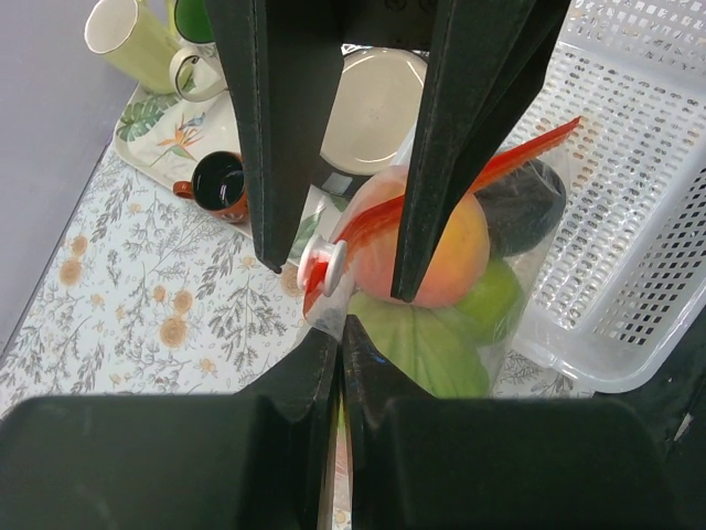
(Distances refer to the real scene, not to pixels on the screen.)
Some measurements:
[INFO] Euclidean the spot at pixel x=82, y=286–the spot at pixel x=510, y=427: 0.699 m
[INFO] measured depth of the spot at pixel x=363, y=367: 0.095 m
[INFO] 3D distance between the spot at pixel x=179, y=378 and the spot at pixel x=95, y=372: 0.136 m
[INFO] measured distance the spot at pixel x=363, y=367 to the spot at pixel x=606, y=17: 0.502 m
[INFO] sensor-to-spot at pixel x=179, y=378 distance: 0.548 m
